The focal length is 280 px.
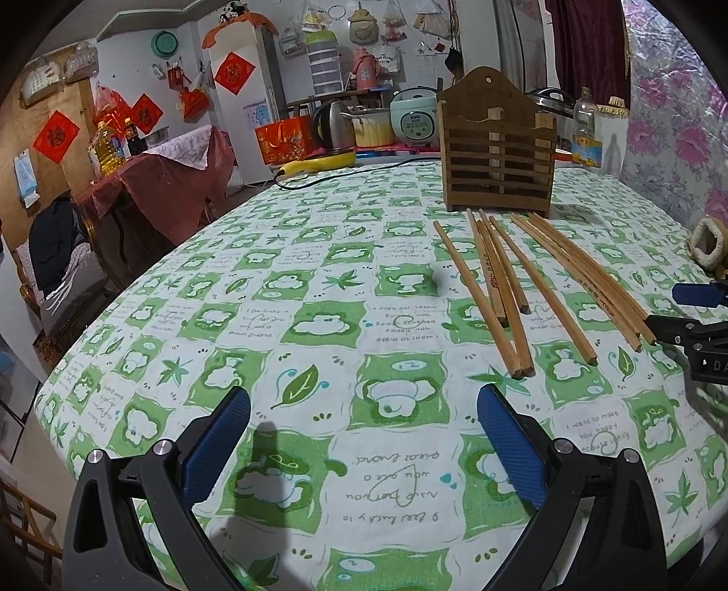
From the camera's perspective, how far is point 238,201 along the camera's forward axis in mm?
2146

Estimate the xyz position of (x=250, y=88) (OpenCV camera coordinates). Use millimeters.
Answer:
(-977, -1888, 1674)

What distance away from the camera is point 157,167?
101.4 centimetres

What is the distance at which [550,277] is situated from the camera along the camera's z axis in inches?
7.34

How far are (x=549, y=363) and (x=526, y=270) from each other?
0.099 m

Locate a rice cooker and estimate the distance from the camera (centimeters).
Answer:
[414,123], 78.6 centimeters

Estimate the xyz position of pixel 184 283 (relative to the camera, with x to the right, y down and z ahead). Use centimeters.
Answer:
(-18.0, -2.6, 23.6)

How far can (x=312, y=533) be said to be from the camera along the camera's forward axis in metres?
0.075

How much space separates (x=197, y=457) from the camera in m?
0.064

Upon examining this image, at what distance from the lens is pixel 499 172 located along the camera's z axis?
0.275 metres

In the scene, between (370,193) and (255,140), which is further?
(255,140)

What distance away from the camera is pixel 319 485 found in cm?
9.1

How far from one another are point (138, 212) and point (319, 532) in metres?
1.609

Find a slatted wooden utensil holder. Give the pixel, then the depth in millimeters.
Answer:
(498, 150), 260 millimeters

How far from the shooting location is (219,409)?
0.086 metres

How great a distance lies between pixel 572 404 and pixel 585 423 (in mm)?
13

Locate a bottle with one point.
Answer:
[587, 132]

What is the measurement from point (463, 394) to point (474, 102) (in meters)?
0.359

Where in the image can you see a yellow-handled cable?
[319,164]

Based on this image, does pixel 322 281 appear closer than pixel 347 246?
Yes

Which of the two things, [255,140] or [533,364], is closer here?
[533,364]
